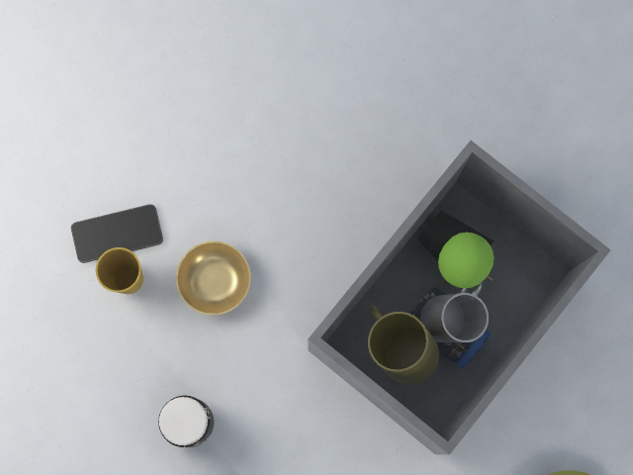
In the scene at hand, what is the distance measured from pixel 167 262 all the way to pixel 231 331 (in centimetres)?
15.3

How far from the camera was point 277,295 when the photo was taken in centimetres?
209.3

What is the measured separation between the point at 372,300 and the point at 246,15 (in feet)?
1.717

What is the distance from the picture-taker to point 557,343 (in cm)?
208.2

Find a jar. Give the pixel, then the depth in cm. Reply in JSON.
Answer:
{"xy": [186, 422], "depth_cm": 195.2}

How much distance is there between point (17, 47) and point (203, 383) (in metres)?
0.643

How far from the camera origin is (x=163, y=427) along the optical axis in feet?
6.399

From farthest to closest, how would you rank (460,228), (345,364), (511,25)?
(511,25) → (460,228) → (345,364)

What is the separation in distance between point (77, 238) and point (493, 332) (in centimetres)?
68.8

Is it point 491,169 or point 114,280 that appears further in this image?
point 114,280

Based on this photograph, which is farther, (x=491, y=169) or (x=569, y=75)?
(x=569, y=75)

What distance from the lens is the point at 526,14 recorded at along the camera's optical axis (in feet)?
7.124

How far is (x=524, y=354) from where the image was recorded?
185.9 cm

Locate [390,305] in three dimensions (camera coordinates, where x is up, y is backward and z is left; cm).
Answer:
(-10.9, -208.8, -11.9)

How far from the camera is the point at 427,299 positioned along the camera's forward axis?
2.012 m

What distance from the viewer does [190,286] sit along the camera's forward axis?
2085 mm

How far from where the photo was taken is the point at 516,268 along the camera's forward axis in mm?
2099

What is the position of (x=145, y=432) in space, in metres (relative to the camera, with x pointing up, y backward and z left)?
(-0.311, -2.057, 0.271)

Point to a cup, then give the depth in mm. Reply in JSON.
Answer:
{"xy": [120, 271], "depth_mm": 2094}
